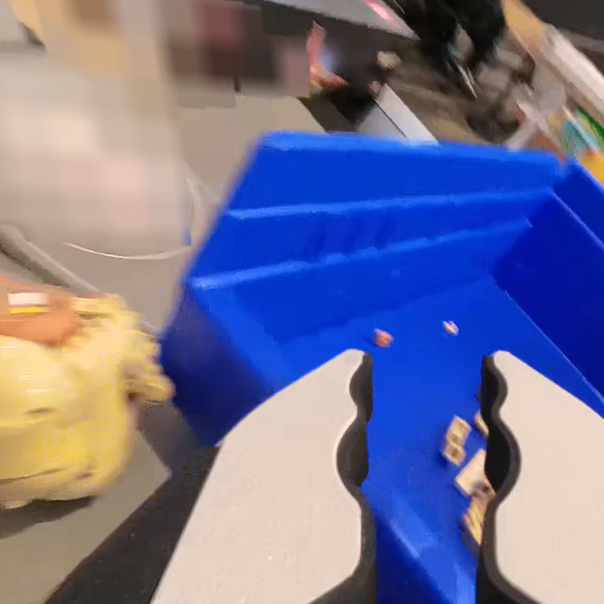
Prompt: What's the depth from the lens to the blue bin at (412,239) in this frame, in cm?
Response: 27.6 centimetres

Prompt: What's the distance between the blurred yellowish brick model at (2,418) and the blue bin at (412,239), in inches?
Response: 7.5 inches

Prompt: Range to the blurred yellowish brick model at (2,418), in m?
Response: 0.149 metres

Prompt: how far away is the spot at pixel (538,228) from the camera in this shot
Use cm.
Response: 37.3 centimetres

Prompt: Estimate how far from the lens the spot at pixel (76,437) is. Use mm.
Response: 162 millimetres

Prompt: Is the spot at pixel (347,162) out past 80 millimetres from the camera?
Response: Yes

